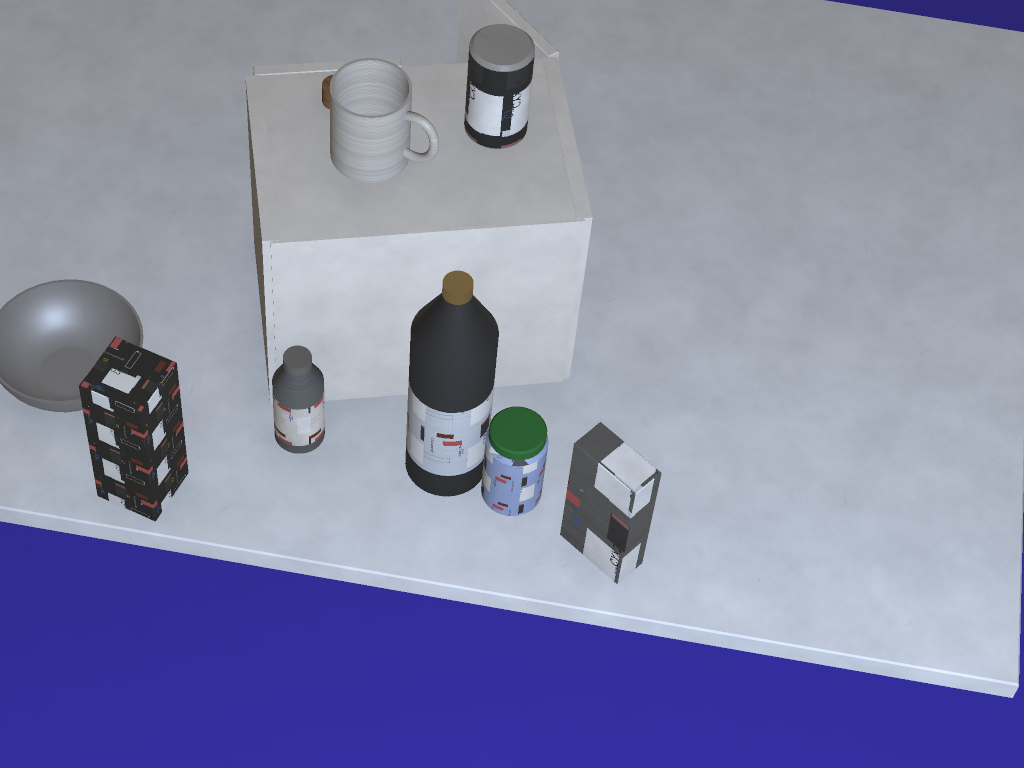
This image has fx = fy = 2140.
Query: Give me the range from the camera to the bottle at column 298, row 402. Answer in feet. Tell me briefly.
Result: Its depth is about 7.3 ft.
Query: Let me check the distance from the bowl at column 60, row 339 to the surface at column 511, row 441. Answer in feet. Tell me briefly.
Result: About 1.8 ft.
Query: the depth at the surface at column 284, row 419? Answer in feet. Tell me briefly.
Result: Its depth is about 7.4 ft.
